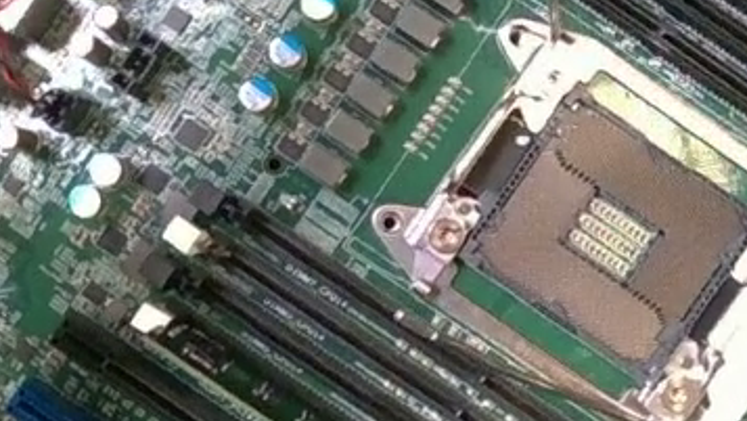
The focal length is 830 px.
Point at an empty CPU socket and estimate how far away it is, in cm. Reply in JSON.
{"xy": [609, 231], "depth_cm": 20.8}
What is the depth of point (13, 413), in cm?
20.2
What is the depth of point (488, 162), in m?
0.21
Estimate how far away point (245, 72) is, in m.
0.21
